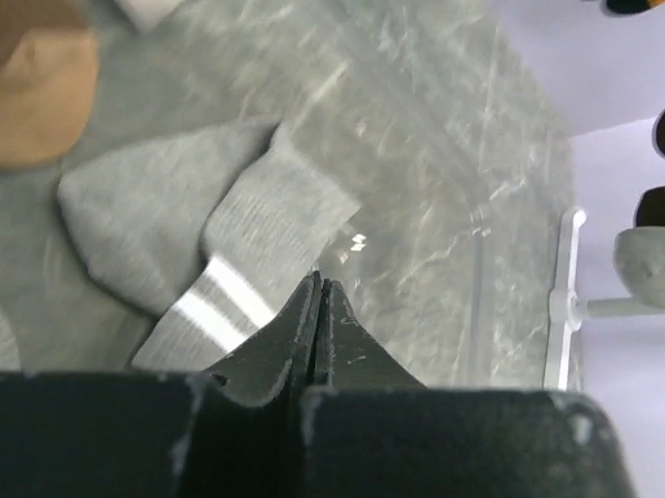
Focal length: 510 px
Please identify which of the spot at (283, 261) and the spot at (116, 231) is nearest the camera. spot at (116, 231)
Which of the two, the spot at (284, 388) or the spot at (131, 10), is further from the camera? spot at (131, 10)
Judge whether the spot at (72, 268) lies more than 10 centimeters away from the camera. Yes
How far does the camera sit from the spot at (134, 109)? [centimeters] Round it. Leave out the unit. 23
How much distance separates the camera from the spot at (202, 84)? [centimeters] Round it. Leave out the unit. 26
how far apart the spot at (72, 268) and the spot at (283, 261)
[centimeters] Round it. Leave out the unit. 10
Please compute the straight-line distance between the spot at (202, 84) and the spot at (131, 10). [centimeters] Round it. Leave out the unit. 6
